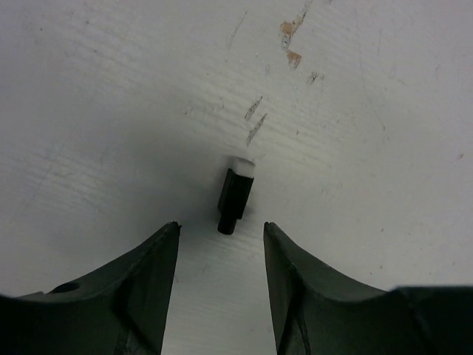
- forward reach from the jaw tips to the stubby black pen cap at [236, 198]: 0.010 metres
